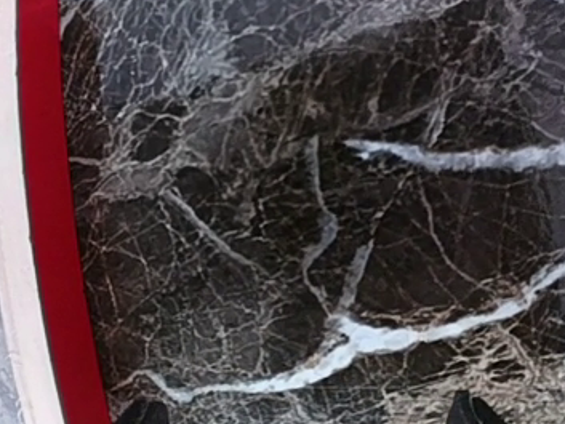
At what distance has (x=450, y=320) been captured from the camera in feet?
0.407

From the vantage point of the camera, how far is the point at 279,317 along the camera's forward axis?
0.447 ft

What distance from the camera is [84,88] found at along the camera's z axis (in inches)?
5.90

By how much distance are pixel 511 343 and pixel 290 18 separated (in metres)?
0.096

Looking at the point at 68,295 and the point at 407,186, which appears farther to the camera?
the point at 68,295

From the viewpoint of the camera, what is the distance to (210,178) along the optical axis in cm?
13.9

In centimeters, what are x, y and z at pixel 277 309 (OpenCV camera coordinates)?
(-0.1, 2.4, 13.6)

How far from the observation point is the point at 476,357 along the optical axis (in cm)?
12.3

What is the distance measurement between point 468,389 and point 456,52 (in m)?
0.081

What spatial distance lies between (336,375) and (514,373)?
0.143 feet

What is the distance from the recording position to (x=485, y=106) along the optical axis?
0.119 meters

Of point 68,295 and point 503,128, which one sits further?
point 68,295

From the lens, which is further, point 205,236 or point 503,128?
point 205,236

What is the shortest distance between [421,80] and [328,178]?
0.032 meters

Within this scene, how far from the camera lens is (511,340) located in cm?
12.0

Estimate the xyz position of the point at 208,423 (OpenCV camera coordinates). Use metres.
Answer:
(-0.020, 0.059, 0.144)

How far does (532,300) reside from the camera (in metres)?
0.118

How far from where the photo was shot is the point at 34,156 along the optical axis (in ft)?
0.455

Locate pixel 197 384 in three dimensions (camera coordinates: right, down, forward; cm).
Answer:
(-2.3, 4.7, 14.4)

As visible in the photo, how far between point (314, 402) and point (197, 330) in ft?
0.117

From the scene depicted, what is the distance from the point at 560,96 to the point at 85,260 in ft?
0.438
